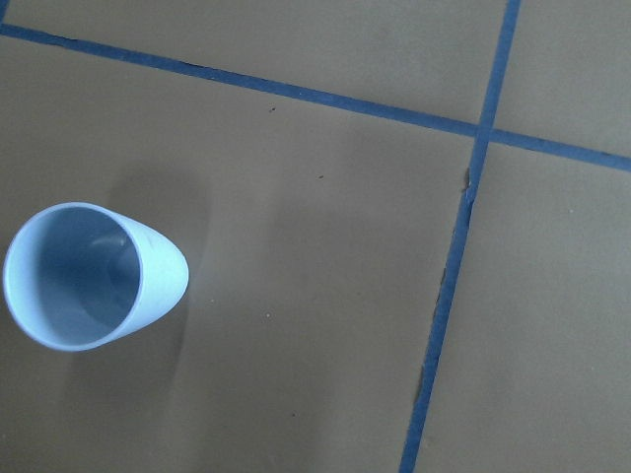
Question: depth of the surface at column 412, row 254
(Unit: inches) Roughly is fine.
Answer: ~13 inches.

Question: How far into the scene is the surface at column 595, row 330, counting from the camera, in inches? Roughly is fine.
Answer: ~13 inches.

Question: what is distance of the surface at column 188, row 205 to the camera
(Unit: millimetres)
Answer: ~346 millimetres.

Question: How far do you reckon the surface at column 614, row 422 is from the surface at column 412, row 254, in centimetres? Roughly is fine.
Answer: ~18 centimetres.

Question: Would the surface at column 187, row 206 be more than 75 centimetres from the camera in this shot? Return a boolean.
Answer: False

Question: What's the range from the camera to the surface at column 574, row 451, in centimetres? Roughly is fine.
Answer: ~31 centimetres.

